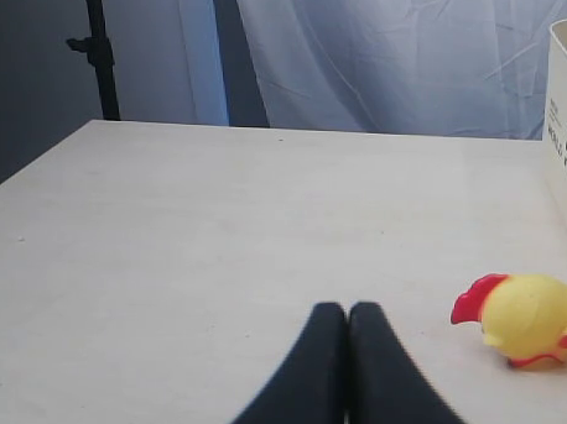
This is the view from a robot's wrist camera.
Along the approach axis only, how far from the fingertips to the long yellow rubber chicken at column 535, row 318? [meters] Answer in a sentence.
The approach-axis offset between the TCP and the long yellow rubber chicken at column 535, row 318 is 0.200m.

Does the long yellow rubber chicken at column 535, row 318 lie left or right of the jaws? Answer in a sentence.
From the hand's current position, the long yellow rubber chicken at column 535, row 318 is to the right.

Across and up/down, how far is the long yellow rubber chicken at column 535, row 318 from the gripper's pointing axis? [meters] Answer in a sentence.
To center the long yellow rubber chicken at column 535, row 318 on the tool axis, the gripper moves 0.108m to the right and 0.124m down.

